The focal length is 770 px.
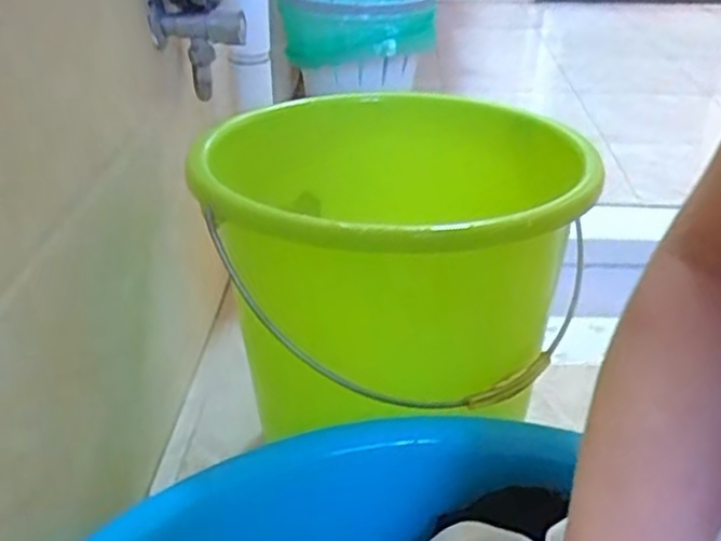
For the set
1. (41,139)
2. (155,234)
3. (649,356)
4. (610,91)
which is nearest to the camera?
(649,356)

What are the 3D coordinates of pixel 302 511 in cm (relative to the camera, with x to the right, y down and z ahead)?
(-3.7, 15.6, 50.0)

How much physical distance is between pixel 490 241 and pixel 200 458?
404mm

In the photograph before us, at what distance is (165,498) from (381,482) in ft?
0.457

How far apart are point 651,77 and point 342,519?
1.572m

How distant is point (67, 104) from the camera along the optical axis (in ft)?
1.736

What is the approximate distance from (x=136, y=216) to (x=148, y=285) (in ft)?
0.236

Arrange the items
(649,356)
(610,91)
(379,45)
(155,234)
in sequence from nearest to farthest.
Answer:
(649,356) < (155,234) < (379,45) < (610,91)

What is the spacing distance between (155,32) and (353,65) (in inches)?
22.75

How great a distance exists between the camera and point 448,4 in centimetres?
211.9

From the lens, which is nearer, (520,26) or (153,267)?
(153,267)

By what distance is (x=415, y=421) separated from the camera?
1.698 feet

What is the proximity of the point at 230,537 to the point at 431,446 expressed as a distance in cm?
14.0

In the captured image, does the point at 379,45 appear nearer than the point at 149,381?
No

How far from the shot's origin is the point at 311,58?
4.096 feet

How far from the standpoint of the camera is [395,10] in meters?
1.233

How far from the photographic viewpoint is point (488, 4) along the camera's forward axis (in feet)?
7.467

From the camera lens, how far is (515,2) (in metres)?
2.385

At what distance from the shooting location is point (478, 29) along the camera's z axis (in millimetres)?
2241

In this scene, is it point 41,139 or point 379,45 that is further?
point 379,45

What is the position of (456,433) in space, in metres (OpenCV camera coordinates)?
(0.065, 0.110, 0.516)

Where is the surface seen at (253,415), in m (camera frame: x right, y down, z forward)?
(-0.112, 0.152, 0.812)

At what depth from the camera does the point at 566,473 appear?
0.516 metres
